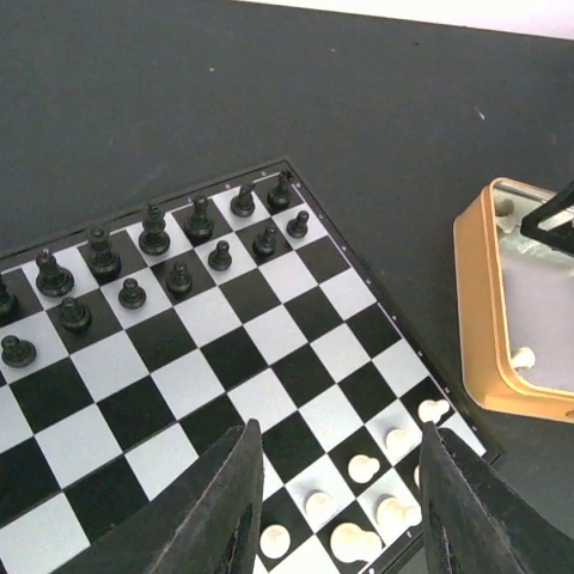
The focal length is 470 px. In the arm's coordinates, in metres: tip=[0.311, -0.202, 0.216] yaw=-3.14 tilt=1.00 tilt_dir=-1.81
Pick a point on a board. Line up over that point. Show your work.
Board: pixel (288, 340)
Going straight down, the gripper lands at: (224, 511)
Offset right in the image ≈ 0.029 m
Offset up in the image ≈ 0.103 m
Image right, in the arm's axes = (cos(yaw), sin(yaw)) = (cos(-3.14), sin(-3.14)) = (-1.000, -0.002)
Image up, in the arm's axes = (-sin(yaw), cos(yaw)) = (0.002, -1.000)
Move = offset right × image right + offset up × image up = 0.029 × (-1.000, -0.002) + 0.103 × (0.002, -1.000) = (-0.029, -0.103) m
New position = tip + move = (0.311, -0.202) + (-0.029, -0.103) = (0.282, -0.305) m
Distance to move = √((-0.029)² + (-0.103)²) = 0.107 m
Lined up to begin with (within 0.02 m)? 0.107 ≥ 0.02, so no
